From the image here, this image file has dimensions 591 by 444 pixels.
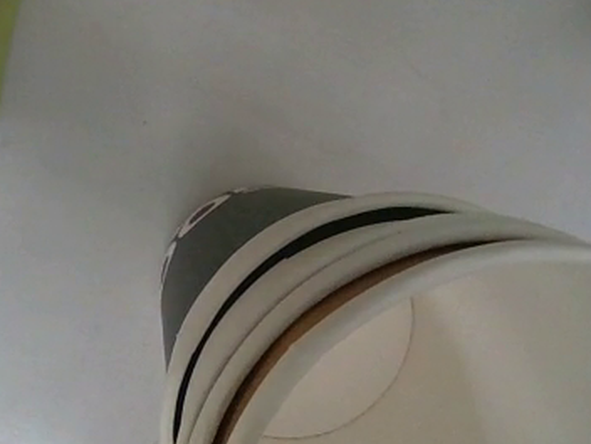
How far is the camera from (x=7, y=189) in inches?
8.01

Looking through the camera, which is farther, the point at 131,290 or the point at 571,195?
the point at 571,195

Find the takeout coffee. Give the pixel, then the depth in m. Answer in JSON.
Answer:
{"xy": [512, 424], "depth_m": 0.147}

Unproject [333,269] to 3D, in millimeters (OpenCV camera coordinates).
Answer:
(5, 7, 91)

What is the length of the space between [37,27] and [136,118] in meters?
0.040

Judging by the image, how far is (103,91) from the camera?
0.207m

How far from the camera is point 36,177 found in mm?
205

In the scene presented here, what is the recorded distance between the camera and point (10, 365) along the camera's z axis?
21.4 centimetres

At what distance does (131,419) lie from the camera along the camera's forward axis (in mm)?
230

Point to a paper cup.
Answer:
(235,229)

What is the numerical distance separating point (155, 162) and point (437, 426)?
11.9 cm

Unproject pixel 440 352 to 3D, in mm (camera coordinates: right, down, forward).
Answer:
(36, 33, 171)

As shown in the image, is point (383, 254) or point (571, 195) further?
point (571, 195)

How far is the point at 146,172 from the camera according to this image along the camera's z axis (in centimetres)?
21.5

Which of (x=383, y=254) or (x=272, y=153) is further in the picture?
(x=272, y=153)

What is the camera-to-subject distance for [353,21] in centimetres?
22.6

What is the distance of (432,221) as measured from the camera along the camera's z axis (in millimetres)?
99

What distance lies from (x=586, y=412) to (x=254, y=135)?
133mm

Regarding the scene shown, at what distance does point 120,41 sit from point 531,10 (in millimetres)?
140
